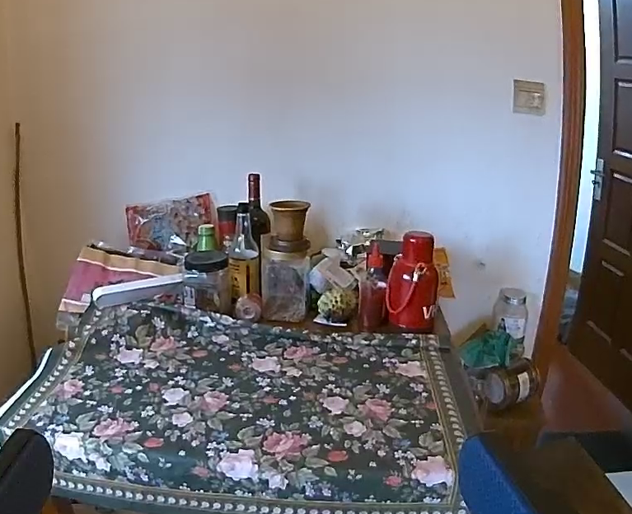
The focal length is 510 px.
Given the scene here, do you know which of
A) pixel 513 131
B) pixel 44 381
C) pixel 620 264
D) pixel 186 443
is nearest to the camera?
pixel 186 443

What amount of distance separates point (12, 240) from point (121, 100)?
1.752 feet

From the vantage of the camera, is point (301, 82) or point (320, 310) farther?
point (301, 82)

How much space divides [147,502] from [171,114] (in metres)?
0.962

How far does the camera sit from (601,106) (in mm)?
2029

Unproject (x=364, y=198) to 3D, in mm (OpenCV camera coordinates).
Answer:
(125, -151, 1295)

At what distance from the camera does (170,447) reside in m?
0.651

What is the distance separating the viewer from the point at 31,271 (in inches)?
55.27

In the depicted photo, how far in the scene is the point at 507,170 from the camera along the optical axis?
1238 mm

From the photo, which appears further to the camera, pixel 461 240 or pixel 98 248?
pixel 461 240

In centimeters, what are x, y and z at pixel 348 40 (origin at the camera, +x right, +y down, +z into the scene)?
(9.2, -53.3, 117.7)

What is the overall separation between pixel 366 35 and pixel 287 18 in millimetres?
196

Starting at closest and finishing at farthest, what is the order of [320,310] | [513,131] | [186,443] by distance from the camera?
[186,443] < [320,310] < [513,131]

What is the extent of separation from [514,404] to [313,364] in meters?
0.618

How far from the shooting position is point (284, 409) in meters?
0.755

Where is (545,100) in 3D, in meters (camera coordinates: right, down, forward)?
(0.594, -0.405, 1.167)

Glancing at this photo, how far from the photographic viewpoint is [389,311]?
3.302ft

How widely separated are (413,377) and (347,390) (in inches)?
4.97

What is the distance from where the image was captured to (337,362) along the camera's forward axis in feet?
2.957

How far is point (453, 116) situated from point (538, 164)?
0.839ft

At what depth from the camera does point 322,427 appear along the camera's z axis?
2.340 ft

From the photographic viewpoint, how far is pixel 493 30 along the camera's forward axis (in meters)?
1.129
